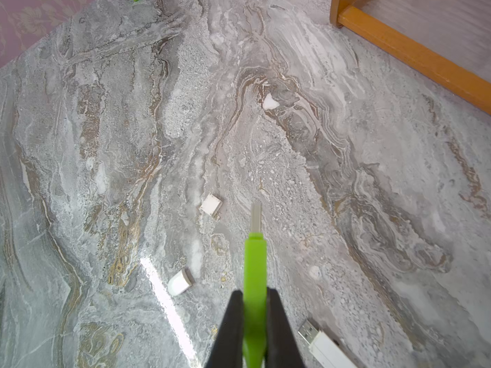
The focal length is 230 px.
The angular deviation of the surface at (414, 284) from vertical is 90°.
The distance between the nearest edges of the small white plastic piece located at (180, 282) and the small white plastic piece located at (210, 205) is 5.3 cm.
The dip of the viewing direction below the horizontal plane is 69°.
